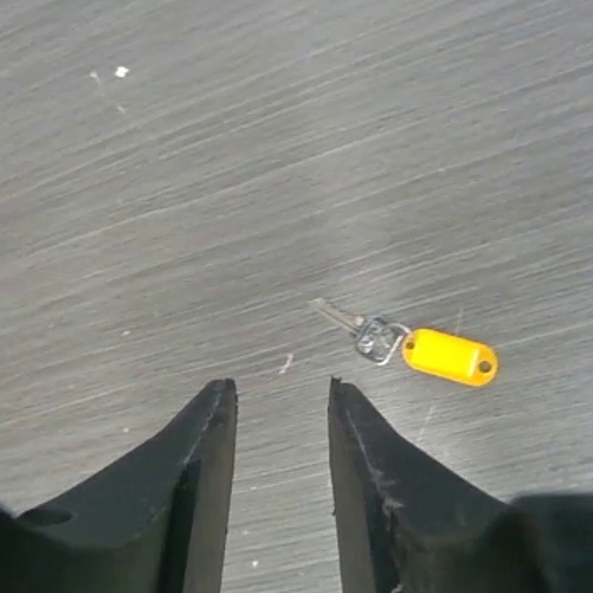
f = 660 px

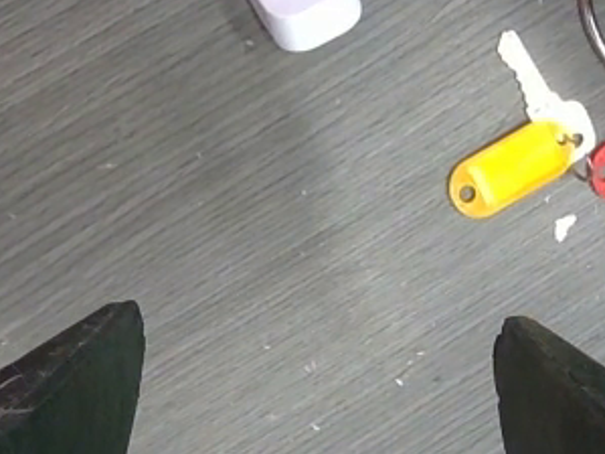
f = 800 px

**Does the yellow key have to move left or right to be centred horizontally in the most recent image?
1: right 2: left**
2

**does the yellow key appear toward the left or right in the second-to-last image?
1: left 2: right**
2

